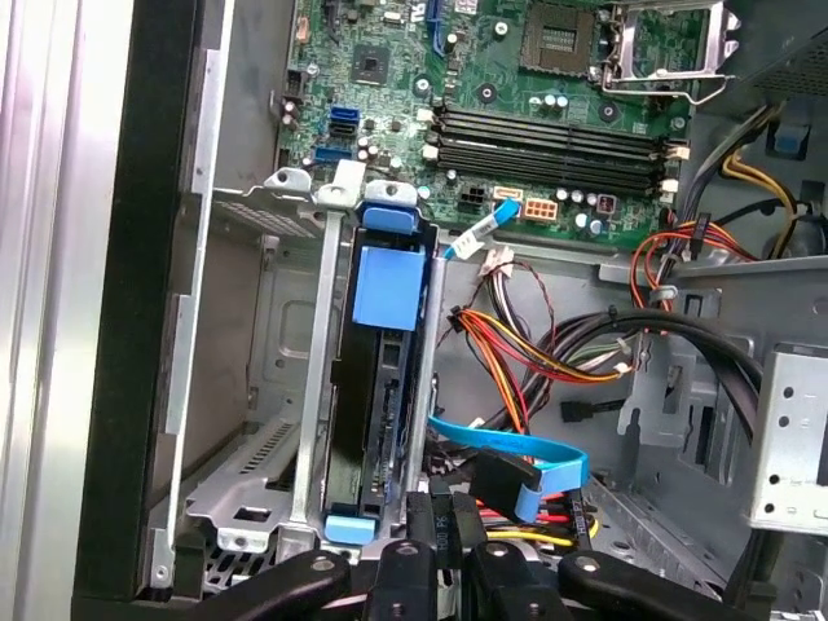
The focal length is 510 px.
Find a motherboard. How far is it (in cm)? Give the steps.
Position in the image: (467, 100)
Edges: (283, 104), (687, 129)
Size in pixels = √((687 - 283)² + (129 - 104)²) = 405 px
Physical size ≈ 24.3 cm
Distance from the camera = focal length · physical size / size in pixels = 510 · 24.3 / 405 = 30.6 cm
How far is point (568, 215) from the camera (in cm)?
31.0
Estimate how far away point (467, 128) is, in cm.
30.2
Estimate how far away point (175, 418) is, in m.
0.161
